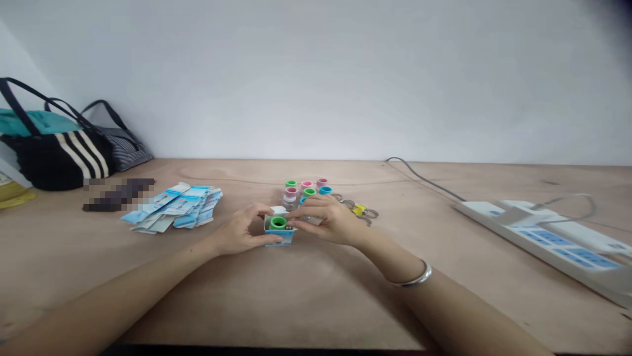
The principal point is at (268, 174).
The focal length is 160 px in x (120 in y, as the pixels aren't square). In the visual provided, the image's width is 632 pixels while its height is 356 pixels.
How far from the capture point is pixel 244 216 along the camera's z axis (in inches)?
9.68

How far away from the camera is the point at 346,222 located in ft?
0.694

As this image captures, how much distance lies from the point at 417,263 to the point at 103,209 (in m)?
0.602

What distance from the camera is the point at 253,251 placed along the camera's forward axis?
0.927ft

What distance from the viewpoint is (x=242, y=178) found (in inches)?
19.61

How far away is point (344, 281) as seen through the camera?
9.20 inches

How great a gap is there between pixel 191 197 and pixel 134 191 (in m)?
0.220

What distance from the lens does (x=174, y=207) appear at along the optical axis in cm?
32.8

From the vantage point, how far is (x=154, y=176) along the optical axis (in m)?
0.531

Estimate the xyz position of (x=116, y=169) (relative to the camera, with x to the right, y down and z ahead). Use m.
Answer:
(-0.526, -0.021, 0.548)

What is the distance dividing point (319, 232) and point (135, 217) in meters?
0.344

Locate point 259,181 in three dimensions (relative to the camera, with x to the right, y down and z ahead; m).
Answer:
(-0.026, 0.029, 0.485)

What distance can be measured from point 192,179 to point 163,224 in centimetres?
22.2

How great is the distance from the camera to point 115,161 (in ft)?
1.732

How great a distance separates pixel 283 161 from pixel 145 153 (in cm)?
53.3

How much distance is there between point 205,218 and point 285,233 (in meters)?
0.166

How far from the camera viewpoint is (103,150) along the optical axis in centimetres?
48.8

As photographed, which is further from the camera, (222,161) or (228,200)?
(222,161)

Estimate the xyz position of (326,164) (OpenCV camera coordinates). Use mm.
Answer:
(236, -56, 641)
